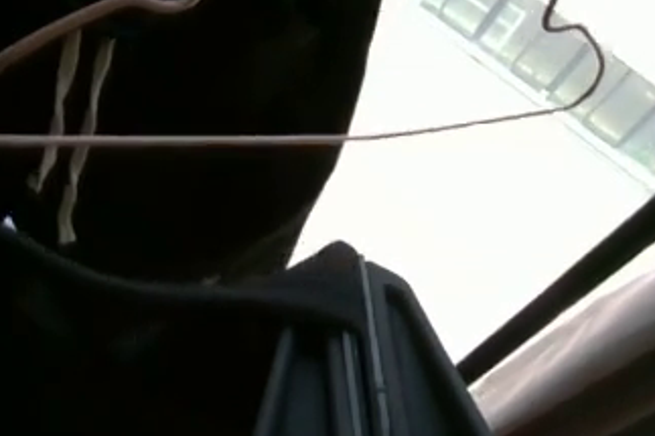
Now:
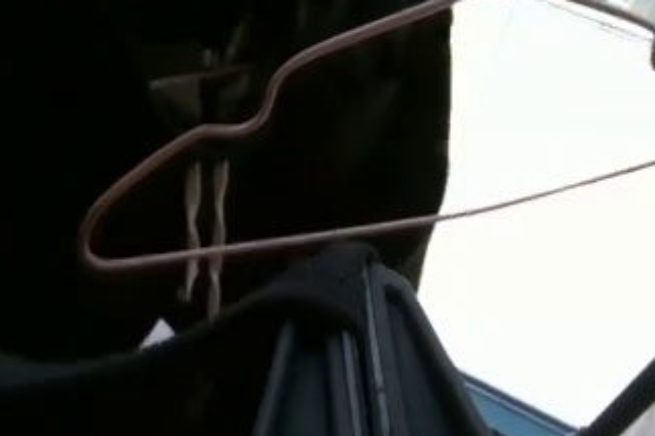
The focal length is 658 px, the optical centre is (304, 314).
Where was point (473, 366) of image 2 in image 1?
hidden
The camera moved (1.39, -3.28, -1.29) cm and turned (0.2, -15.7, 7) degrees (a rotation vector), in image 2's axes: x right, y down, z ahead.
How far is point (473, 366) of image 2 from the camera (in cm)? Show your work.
Match in image 1: hidden, so can't triangulate
Depth ≈ 137.2 cm
